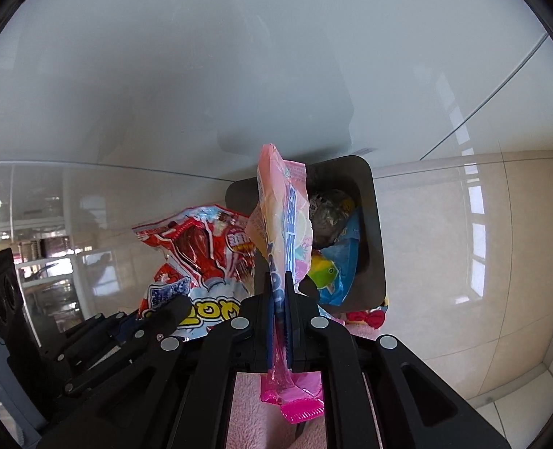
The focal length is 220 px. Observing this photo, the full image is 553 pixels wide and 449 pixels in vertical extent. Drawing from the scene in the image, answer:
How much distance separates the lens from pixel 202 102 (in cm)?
12.4

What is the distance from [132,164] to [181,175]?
0.097 m

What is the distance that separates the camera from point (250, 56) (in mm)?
88

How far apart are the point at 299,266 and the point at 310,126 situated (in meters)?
0.141

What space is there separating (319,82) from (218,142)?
11.7cm

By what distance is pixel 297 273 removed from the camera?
0.129 metres

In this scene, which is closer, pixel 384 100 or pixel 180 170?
pixel 384 100

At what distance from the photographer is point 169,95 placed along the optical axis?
0.104 m

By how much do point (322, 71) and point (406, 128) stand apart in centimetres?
17.5

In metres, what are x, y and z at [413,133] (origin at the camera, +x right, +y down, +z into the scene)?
(0.184, -0.122, 0.241)

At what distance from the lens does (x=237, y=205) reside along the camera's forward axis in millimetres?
312

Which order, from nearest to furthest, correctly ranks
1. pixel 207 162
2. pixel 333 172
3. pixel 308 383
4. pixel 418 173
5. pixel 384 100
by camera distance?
1. pixel 308 383
2. pixel 384 100
3. pixel 207 162
4. pixel 333 172
5. pixel 418 173

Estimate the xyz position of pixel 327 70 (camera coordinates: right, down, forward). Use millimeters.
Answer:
(31, -93, 109)

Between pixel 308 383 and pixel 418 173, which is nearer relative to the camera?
pixel 308 383

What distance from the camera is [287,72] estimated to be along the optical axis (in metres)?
0.108

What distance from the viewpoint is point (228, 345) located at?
6.6 centimetres

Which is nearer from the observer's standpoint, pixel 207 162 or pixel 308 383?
pixel 308 383

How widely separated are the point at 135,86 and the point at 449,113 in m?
0.282

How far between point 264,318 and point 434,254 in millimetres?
624

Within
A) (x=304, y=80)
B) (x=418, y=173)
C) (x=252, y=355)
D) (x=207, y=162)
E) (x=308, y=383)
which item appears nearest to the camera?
(x=252, y=355)

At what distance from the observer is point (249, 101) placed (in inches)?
5.37

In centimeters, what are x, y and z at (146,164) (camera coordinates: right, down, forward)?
(-14.0, -6.5, 20.7)

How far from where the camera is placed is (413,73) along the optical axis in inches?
4.13
